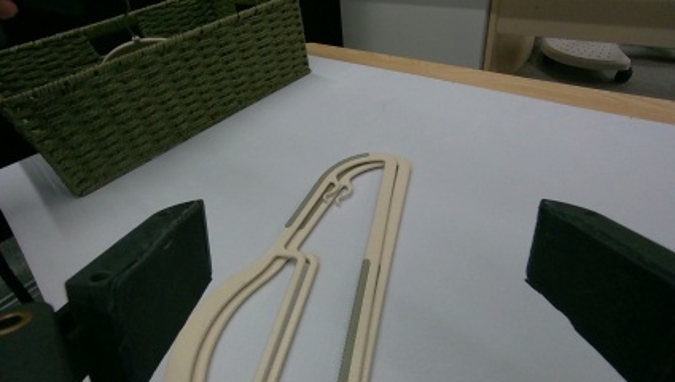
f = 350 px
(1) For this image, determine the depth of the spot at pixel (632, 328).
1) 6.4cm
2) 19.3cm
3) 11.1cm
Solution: 1
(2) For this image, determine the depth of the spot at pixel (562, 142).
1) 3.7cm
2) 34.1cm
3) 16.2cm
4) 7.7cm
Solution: 2
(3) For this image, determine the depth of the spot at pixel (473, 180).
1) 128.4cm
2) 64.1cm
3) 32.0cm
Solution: 3
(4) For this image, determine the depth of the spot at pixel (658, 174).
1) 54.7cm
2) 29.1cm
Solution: 2
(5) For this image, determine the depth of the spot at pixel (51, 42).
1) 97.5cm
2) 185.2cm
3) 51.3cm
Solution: 3
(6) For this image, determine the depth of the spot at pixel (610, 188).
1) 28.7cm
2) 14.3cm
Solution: 1
